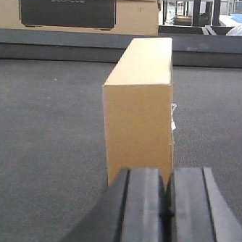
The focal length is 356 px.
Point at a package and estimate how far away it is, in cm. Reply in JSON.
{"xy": [139, 109], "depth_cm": 28.8}
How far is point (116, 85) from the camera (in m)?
0.282
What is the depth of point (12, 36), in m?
0.921
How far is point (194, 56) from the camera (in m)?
0.950
